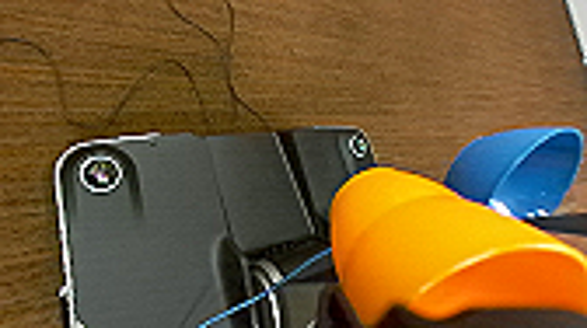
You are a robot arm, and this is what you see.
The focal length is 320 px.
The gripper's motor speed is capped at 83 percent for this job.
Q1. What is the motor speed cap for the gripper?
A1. The gripper's motor speed is capped at 83 percent.

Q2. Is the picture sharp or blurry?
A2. Somewhat blurry and low resolution

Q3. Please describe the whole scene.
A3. A dark panel with rounded corners and round screw-like fittings sits over a brown wood-grain surface. Orange and blue curved plastic-looking pieces are on the right, and a thin blue wire crosses the lower part of the view. Thin dark strands lie across the surface at the top.

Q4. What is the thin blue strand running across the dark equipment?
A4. A wire or thin cable

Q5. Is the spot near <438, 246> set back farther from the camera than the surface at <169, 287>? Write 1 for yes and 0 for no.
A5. 0

